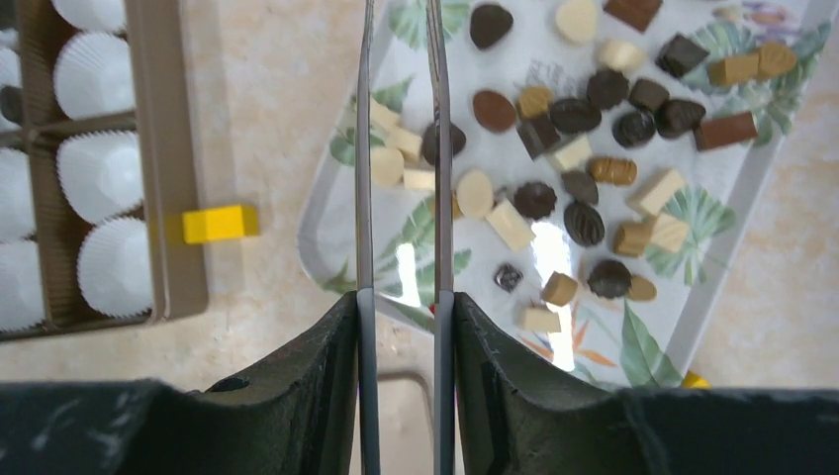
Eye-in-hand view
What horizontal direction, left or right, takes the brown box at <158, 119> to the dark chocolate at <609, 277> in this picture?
right
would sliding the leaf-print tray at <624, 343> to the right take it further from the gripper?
yes
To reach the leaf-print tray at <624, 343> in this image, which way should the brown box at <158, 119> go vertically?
down
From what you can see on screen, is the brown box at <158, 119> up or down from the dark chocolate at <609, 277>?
up
